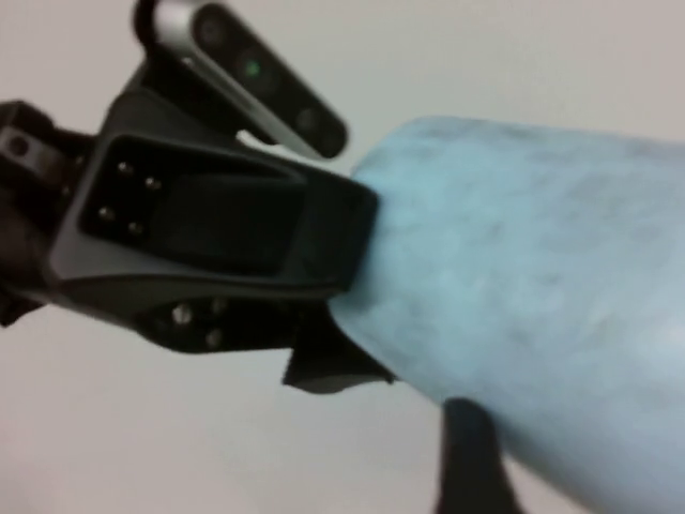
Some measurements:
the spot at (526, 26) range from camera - 526 mm
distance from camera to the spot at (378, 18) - 538 mm
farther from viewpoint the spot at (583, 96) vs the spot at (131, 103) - The spot at (583, 96)
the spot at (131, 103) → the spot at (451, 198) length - 84 mm
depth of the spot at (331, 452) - 616 mm
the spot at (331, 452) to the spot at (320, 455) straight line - 11 mm
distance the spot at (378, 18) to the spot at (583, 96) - 179 mm
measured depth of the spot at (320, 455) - 619 mm
